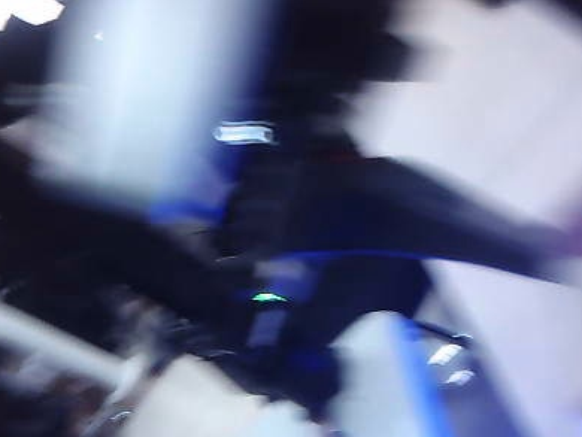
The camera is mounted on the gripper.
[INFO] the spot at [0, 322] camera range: 128 in
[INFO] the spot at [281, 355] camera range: 21 in
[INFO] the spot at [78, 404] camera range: 133 in
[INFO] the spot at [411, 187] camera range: 7 in
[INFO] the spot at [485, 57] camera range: 27 in
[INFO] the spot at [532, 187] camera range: 20 in
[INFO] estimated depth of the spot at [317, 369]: 22 in
